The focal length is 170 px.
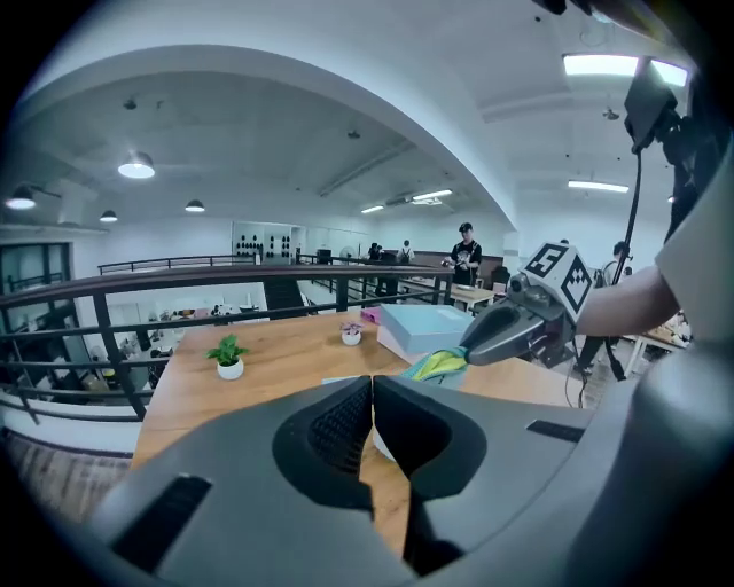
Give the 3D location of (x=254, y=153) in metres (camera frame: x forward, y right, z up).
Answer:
(2.893, -2.613, 3.197)

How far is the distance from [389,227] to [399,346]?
635.6cm

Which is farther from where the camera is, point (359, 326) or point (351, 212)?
point (351, 212)

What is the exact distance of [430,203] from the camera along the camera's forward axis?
440.6cm

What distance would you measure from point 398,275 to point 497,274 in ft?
13.84

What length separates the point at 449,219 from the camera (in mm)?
4873

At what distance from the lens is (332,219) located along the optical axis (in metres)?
6.14

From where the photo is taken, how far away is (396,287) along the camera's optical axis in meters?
2.55

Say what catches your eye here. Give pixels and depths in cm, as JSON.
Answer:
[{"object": "dark railing", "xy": [229, 278], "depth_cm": 62.3}]

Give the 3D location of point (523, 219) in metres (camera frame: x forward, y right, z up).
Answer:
(3.286, 3.909, 1.826)

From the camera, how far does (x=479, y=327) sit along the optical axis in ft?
0.70

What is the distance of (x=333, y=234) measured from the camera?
6238 mm

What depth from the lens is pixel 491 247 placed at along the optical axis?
414.8 centimetres

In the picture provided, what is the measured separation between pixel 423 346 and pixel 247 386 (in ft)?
1.44

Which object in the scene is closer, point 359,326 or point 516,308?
point 516,308

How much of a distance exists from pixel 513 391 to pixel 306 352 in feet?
1.97

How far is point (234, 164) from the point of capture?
3.21 metres

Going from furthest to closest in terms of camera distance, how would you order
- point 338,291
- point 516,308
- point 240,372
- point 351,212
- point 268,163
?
point 351,212, point 268,163, point 338,291, point 240,372, point 516,308
